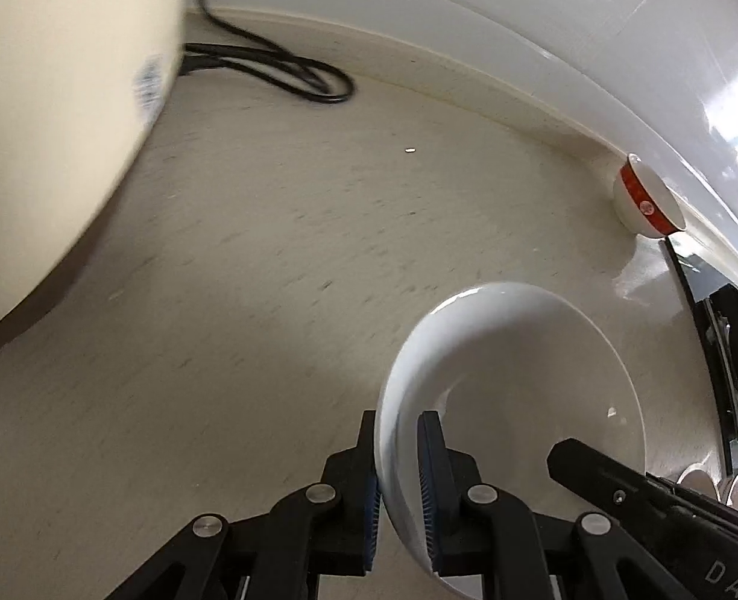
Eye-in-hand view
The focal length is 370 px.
1. Between point (396, 8) and point (362, 221), which is further from where the shot was taken? Answer in JSON.
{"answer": "point (396, 8)"}
2. Between point (283, 306) and point (255, 76), which is further from where the shot was taken? Answer in JSON.
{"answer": "point (255, 76)"}
3. Between point (342, 546) and point (288, 403), which is further from where the shot was taken? Answer in JSON.
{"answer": "point (288, 403)"}
